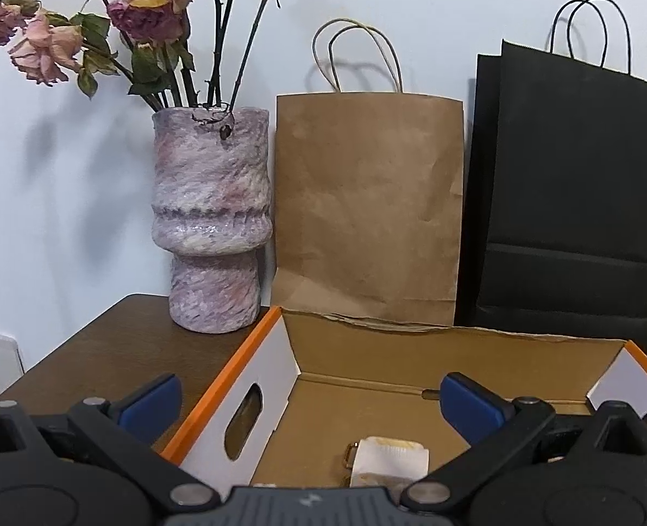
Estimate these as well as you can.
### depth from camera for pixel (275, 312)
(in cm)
roughly 32.9 cm

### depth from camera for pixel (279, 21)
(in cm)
roughly 43.1 cm

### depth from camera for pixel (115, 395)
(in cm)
roughly 30.9 cm

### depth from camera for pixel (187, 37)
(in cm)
roughly 30.9 cm

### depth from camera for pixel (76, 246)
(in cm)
roughly 55.6 cm

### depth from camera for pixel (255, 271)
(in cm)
roughly 46.1 cm

